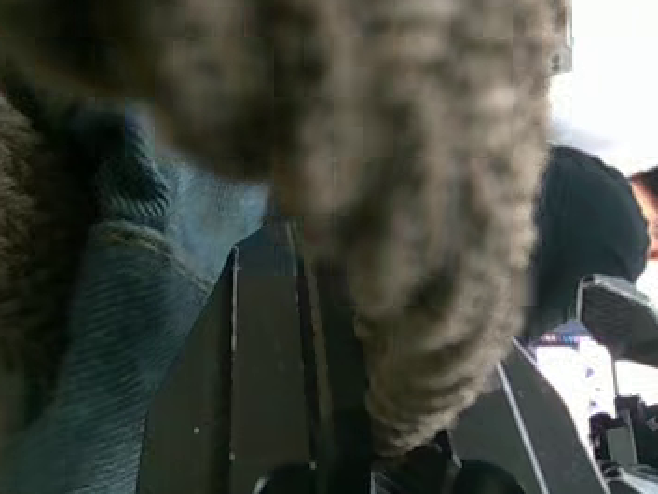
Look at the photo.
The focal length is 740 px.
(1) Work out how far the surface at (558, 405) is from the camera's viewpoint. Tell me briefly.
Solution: Around 0.068 m.
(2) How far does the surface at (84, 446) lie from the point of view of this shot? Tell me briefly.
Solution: Close to 0.117 m.
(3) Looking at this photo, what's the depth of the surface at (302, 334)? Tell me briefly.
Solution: The surface at (302, 334) sits about 0.067 m away.
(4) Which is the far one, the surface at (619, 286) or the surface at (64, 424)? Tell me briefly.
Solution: the surface at (619, 286)
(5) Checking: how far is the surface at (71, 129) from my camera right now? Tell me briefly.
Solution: I'd say 0.118 m.
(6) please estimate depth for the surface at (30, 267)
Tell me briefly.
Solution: It's roughly 0.118 m from the lens.
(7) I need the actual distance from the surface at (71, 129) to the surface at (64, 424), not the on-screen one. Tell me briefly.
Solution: The distance is about 0.049 m.
